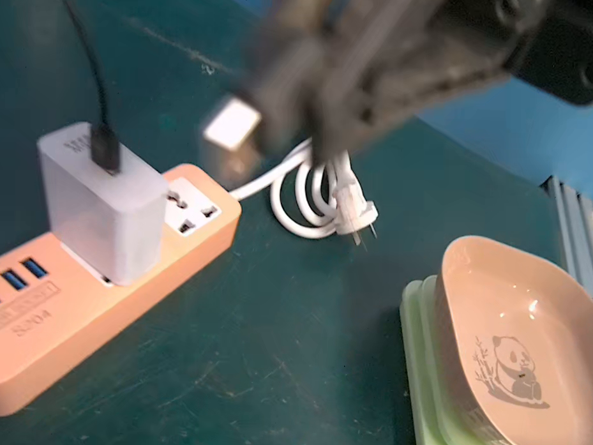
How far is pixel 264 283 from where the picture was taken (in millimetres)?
282

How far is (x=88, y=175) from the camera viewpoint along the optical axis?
0.19m

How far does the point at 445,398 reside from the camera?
22.8 cm

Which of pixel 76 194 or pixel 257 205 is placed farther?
pixel 257 205

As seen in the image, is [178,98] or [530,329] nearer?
[530,329]

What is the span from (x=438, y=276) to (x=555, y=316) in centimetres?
12.6

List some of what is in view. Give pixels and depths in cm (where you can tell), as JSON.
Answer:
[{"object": "white charger block", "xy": [101, 201], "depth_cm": 19.1}, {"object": "thin black cable", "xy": [68, 2]}, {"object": "orange power strip", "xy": [68, 308], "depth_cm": 20.3}]

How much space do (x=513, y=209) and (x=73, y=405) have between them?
1.440 feet

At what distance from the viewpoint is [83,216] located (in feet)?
0.67

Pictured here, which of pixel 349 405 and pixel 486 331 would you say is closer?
pixel 349 405

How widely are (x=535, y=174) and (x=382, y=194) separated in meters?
0.29

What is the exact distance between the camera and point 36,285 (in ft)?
0.67

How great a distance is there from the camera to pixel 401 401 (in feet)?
0.85

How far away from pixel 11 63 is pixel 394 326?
12.12 inches

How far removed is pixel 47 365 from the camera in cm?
19.4

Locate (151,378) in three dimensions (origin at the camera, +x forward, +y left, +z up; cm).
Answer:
(22.4, 7.1, -7.5)

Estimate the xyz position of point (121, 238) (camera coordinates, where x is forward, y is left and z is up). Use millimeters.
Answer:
(197, 74, -8)

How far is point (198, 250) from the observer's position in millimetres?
252
